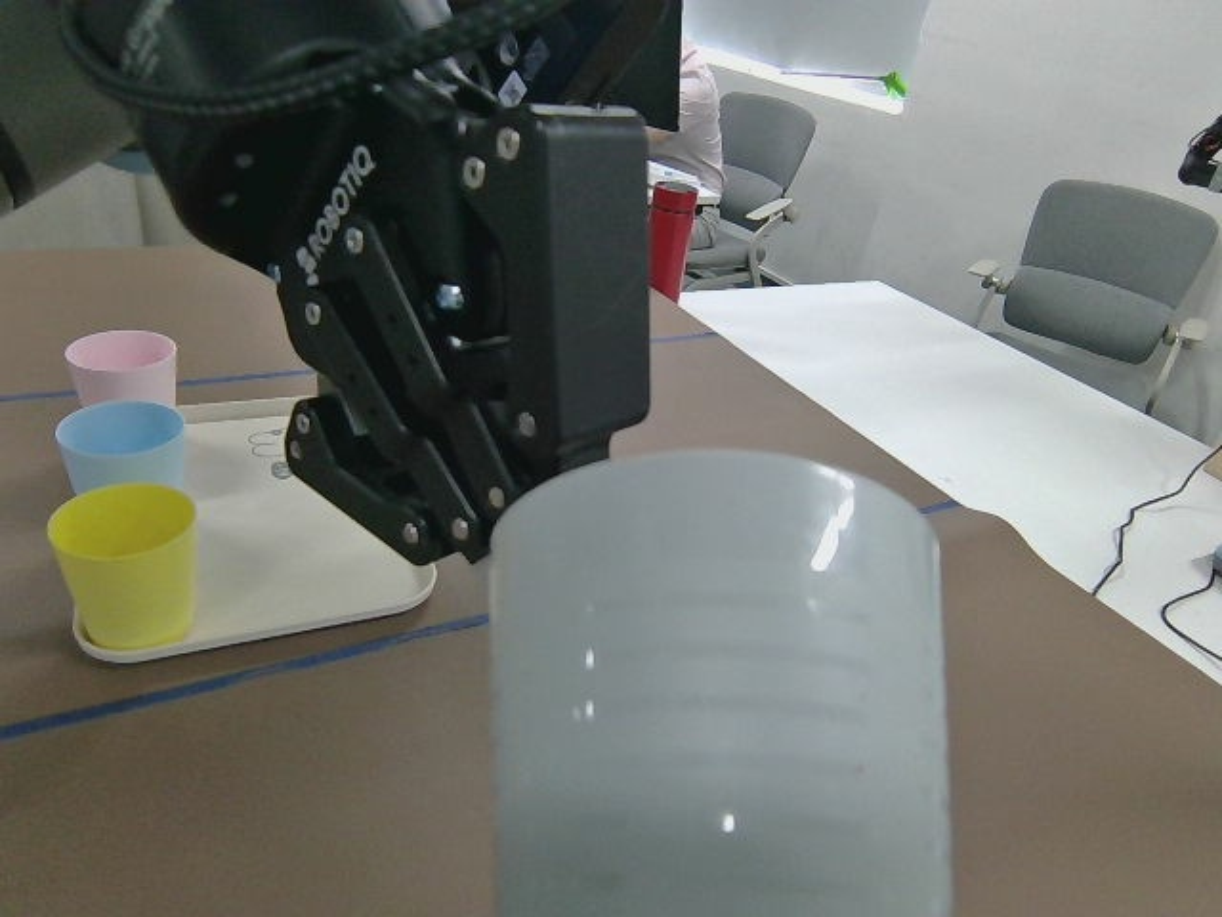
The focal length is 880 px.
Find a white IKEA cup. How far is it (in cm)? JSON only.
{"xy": [718, 696], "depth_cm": 12.1}
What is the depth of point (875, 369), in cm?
136.7
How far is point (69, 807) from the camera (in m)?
0.442
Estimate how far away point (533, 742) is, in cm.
13.1
